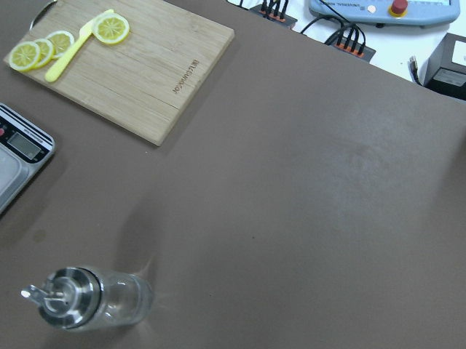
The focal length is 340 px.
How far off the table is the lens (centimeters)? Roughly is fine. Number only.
48
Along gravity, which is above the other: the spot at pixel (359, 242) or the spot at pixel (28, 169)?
spot at pixel (28, 169)
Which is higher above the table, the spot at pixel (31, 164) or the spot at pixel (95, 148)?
spot at pixel (31, 164)
